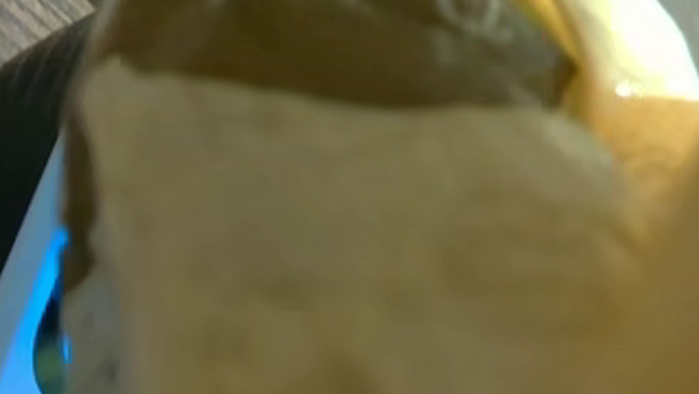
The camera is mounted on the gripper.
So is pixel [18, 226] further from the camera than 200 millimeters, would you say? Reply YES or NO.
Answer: NO
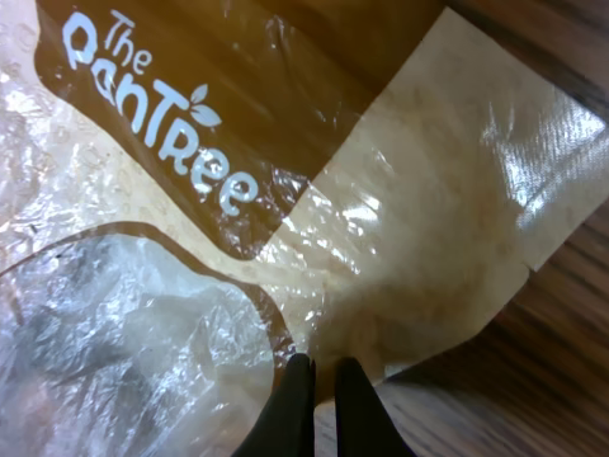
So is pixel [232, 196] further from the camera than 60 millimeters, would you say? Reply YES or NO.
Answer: YES
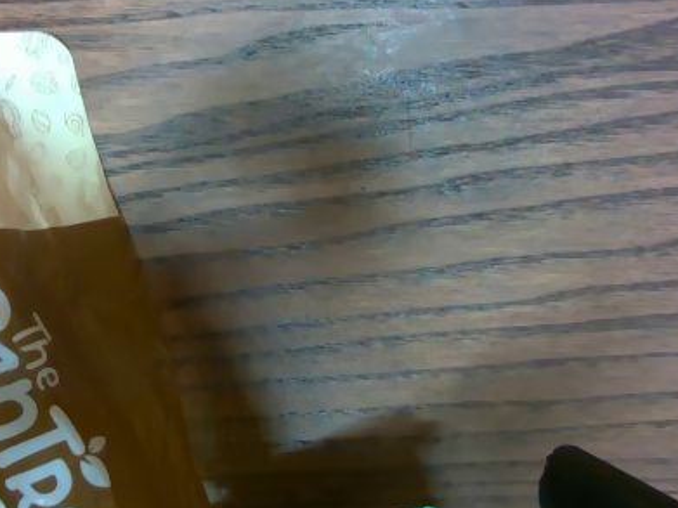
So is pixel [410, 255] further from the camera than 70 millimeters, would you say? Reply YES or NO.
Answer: YES
